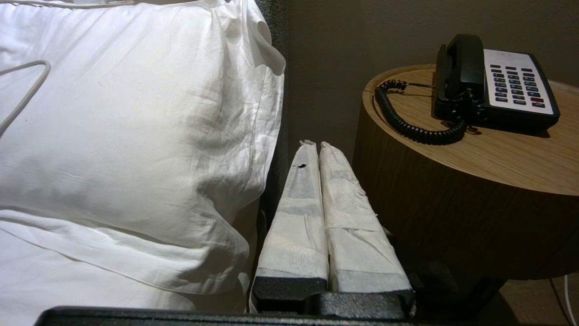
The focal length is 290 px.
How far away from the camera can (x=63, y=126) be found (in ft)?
0.97

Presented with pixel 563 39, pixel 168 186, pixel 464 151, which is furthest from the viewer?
pixel 563 39

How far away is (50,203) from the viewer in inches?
10.85

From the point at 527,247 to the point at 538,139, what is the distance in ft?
0.50

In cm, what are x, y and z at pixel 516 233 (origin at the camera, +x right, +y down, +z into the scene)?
(26.8, 8.0, 34.7)

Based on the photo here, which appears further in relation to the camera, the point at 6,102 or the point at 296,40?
the point at 296,40

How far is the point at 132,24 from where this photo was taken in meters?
0.41

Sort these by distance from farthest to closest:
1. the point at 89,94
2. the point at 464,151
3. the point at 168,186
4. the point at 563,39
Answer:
the point at 563,39 > the point at 464,151 > the point at 89,94 > the point at 168,186

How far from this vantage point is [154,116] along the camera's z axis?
0.30 metres

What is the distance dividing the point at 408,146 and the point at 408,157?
1.5cm

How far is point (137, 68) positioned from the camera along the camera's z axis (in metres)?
0.35

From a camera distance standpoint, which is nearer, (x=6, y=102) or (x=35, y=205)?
(x=35, y=205)

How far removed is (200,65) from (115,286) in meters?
0.26

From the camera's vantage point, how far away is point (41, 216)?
0.916 feet

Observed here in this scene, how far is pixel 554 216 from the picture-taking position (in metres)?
0.32

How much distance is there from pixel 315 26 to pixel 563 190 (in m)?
0.56

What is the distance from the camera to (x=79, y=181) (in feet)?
0.89

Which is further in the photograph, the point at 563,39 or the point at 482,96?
the point at 563,39

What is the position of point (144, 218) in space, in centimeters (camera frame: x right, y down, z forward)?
(-13.4, 4.8, 26.7)

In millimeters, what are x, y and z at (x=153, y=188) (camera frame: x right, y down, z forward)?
(-126, 20, 270)

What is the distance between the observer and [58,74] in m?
0.35

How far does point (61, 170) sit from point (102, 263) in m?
0.10

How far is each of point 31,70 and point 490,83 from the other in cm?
63.8
